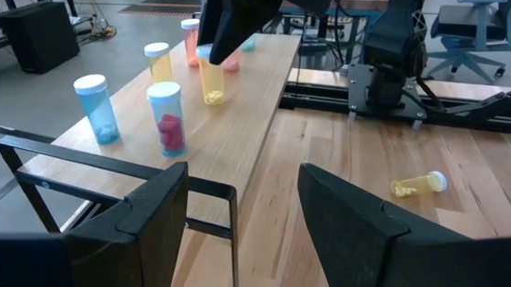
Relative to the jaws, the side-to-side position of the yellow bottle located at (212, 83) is two centimetres to the left.
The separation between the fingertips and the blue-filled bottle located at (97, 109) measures nineteen centimetres.
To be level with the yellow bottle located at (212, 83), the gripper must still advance twenty-one centimetres.
